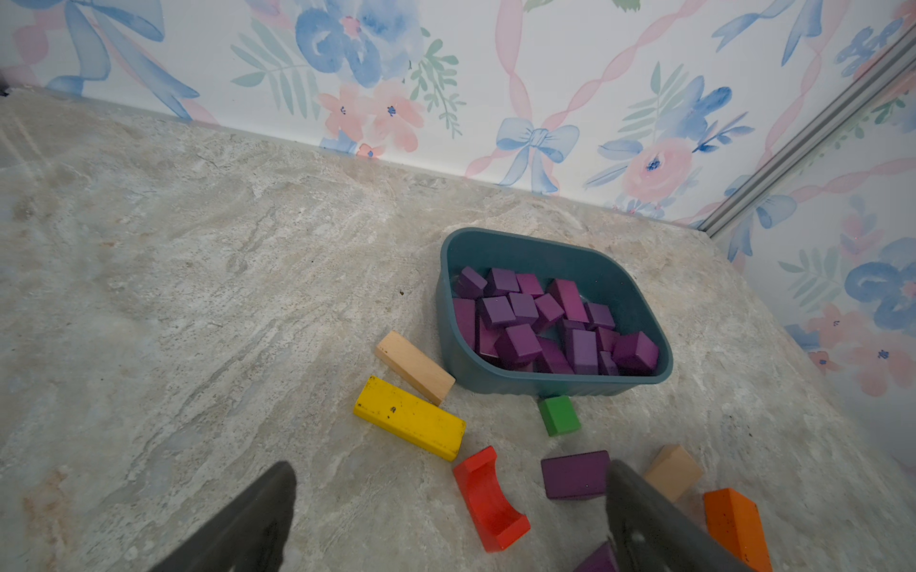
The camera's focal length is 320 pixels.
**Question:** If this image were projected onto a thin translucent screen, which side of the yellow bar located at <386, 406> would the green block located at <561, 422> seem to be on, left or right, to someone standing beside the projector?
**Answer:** right

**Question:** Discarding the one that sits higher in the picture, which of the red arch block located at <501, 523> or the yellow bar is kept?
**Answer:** the red arch block

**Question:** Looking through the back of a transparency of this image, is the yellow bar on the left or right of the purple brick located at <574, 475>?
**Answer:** right

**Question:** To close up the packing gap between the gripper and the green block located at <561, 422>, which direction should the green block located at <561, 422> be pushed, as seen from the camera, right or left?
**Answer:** left

